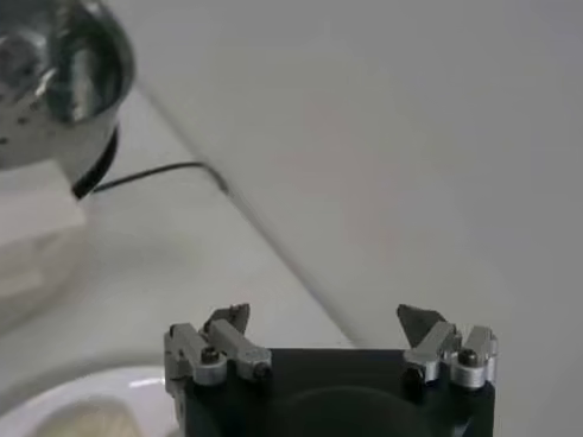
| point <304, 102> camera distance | 50.0 cm |
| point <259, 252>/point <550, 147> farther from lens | point <259, 252> |
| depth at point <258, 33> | 51.0 cm |
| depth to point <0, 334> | 32.5 cm |
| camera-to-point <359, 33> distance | 43.5 cm |
